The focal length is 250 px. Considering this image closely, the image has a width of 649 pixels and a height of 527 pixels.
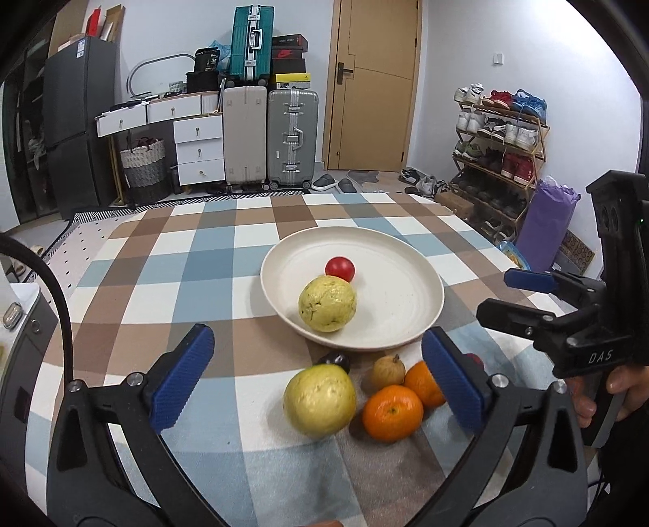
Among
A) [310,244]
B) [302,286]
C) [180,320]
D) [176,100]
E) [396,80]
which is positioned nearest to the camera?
[180,320]

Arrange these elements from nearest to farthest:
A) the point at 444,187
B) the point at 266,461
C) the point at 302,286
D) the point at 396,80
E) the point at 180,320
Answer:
1. the point at 266,461
2. the point at 180,320
3. the point at 302,286
4. the point at 444,187
5. the point at 396,80

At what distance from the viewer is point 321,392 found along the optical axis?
0.145 metres

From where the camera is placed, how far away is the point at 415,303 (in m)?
0.268

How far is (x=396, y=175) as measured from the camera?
3078 mm

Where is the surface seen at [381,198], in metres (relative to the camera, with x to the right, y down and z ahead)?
(0.146, -0.126, 0.543)

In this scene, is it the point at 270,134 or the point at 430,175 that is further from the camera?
the point at 430,175

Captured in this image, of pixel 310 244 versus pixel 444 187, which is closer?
pixel 310 244

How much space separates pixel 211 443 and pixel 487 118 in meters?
2.322

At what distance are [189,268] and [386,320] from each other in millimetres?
256

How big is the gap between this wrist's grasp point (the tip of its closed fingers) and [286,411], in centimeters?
7.8

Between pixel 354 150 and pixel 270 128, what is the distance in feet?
4.805

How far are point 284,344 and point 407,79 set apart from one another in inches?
135.12

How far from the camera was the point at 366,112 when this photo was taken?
2683 mm

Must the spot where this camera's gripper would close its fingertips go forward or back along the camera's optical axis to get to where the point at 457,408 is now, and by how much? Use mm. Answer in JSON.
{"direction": "back", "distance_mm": 66}

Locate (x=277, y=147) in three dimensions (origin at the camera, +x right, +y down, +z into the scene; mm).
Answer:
(-333, -879, 1920)

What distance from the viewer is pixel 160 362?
0.070 meters

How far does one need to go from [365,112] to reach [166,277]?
3084 millimetres

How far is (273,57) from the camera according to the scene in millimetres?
1625

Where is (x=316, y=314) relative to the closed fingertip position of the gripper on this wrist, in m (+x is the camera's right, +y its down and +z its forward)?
(0.000, 0.016, 0.072)

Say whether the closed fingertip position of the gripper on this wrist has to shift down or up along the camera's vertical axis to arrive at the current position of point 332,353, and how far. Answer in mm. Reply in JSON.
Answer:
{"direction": "down", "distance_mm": 53}

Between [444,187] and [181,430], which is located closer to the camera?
[181,430]

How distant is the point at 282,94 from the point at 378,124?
1.601 metres

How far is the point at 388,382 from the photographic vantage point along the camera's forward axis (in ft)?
0.597

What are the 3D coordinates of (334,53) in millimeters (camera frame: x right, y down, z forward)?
(188, -2273, 2145)

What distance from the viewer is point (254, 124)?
177.8 cm

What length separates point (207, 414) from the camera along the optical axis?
15.4cm
